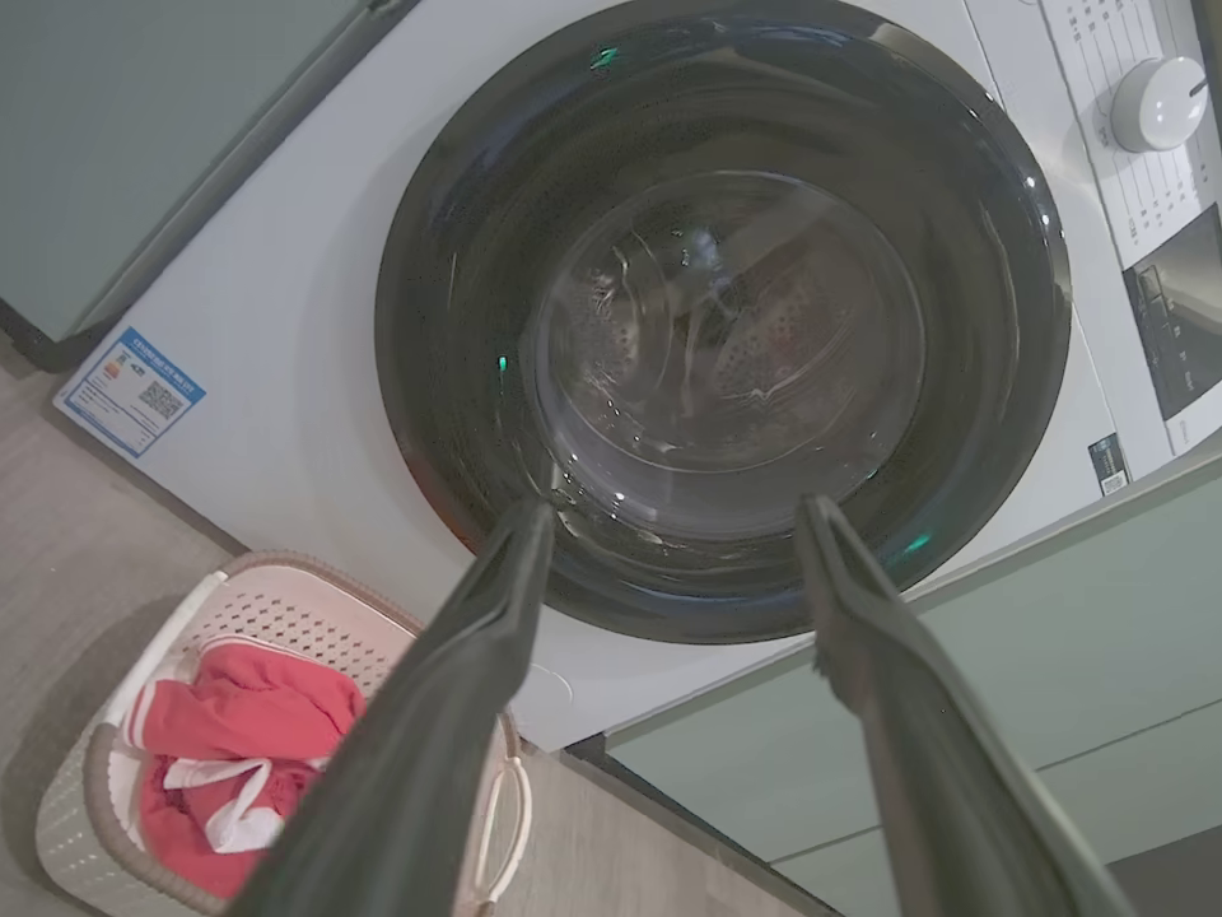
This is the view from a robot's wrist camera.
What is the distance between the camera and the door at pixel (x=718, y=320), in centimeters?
48.4 cm
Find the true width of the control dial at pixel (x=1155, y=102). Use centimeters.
6.6 cm
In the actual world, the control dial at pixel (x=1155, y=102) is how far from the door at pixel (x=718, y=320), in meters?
0.316 m
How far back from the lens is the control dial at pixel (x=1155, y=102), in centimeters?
38.7 cm
